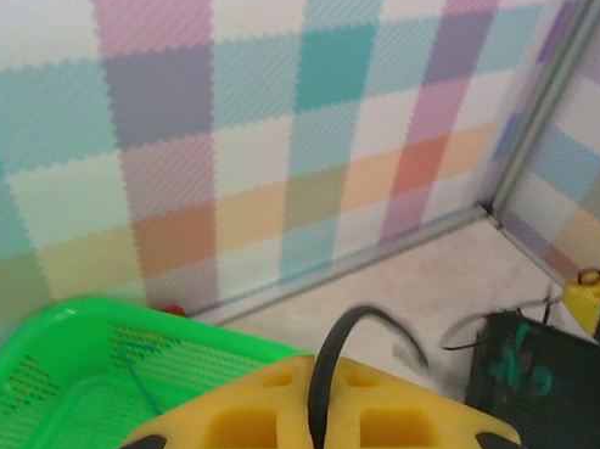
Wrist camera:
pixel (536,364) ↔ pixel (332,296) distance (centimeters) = 25.5
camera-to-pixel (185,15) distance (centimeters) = 36.6
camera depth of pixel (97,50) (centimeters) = 35.2
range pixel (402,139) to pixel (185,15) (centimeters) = 33.3
